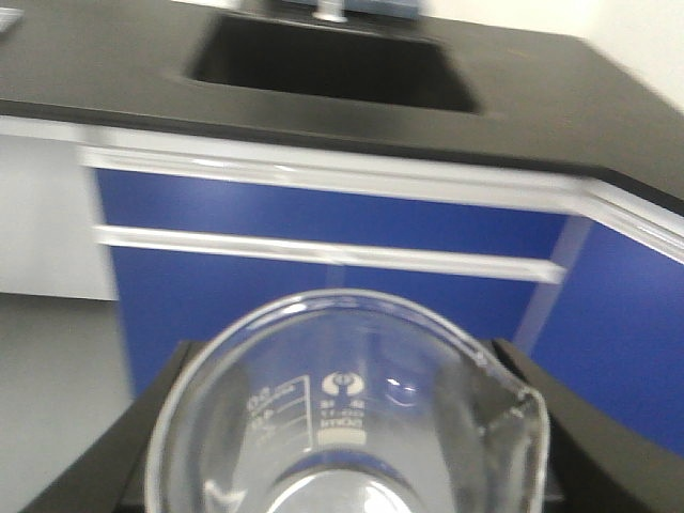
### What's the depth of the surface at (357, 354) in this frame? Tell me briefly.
About 0.117 meters from the camera.

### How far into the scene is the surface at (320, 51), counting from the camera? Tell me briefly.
1.208 meters.

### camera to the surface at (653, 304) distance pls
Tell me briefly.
Its depth is about 0.845 meters.

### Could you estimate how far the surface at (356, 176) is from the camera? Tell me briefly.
It's 0.823 meters away.

